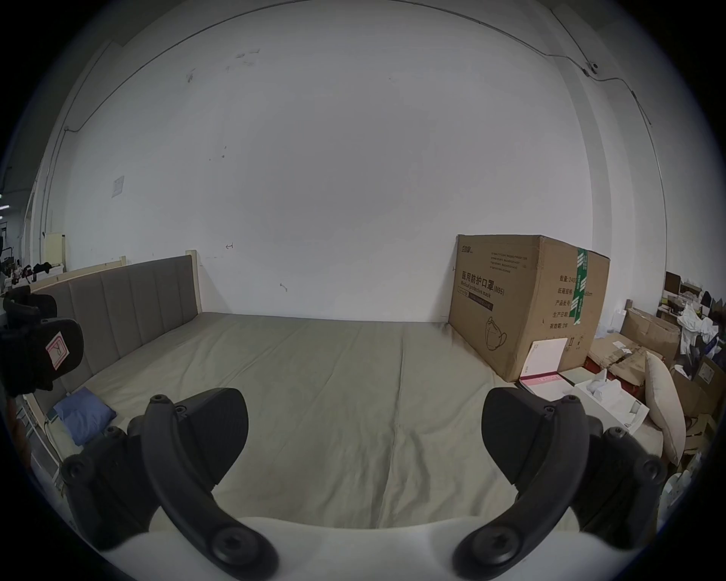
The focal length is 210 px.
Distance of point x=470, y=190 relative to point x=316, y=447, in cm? about 129 cm
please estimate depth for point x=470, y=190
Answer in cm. about 100 cm
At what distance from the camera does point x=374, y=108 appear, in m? about 0.89 m
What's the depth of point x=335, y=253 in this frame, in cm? about 107 cm
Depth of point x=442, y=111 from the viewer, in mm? about 890 mm
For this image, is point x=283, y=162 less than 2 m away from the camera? yes
